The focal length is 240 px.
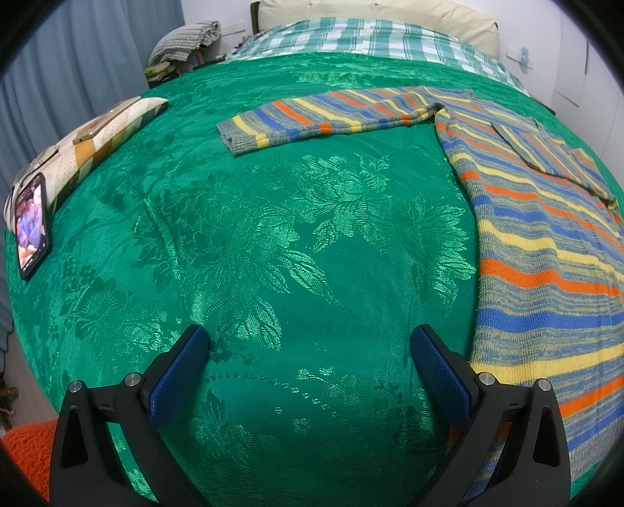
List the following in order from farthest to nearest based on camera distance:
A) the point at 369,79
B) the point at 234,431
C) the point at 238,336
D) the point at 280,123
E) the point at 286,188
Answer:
the point at 369,79
the point at 280,123
the point at 286,188
the point at 238,336
the point at 234,431

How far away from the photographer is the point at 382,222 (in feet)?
0.442

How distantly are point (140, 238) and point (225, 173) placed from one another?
0.273 ft

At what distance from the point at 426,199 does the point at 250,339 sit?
137 mm

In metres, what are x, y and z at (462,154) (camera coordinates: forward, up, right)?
(0.159, 0.085, 0.130)

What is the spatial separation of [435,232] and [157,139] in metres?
0.347

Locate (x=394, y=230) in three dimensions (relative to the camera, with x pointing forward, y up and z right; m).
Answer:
(0.130, 0.014, 0.049)

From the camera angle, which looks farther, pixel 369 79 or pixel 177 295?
pixel 369 79

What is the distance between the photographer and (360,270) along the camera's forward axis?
11.8 cm

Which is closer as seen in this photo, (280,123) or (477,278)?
(477,278)

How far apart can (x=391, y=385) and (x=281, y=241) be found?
0.092 m

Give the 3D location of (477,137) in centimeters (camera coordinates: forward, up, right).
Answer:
(19.3, 13.1, 18.9)

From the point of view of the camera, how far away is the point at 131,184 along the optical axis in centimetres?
19.1

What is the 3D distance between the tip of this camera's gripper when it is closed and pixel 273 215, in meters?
0.064

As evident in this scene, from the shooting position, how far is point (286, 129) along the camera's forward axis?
19.8cm

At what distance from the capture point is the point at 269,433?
3.02 inches

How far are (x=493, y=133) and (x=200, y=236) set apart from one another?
0.338 meters

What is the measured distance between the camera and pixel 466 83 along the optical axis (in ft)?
1.338

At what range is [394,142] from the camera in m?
0.186

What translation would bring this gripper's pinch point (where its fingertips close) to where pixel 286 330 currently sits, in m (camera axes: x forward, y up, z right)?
(-0.027, 0.001, -0.010)

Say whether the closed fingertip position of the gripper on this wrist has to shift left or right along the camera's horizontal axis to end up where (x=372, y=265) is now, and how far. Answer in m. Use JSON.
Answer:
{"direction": "right", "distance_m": 0.033}

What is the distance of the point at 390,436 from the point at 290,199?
14.1 centimetres

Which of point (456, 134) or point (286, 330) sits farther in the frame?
point (456, 134)

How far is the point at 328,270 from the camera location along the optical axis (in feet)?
0.392

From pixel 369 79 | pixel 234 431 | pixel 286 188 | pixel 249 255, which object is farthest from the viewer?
pixel 369 79

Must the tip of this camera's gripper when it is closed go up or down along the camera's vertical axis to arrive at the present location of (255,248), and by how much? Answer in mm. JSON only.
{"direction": "up", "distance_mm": 38}

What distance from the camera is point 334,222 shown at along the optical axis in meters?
0.137
